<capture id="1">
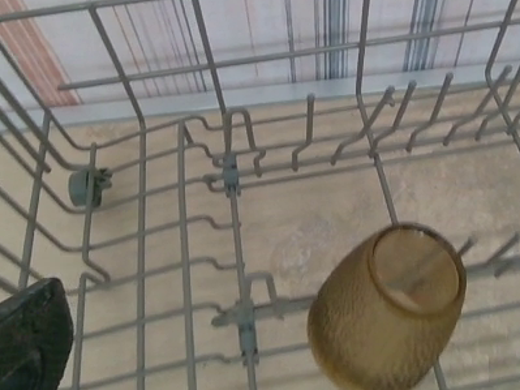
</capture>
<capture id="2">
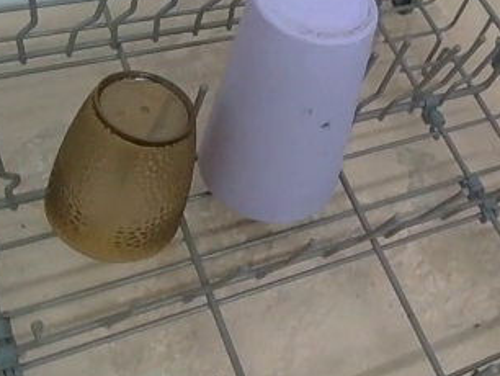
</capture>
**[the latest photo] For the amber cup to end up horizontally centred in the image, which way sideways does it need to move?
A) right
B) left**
A

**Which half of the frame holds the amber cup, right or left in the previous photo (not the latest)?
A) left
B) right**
B

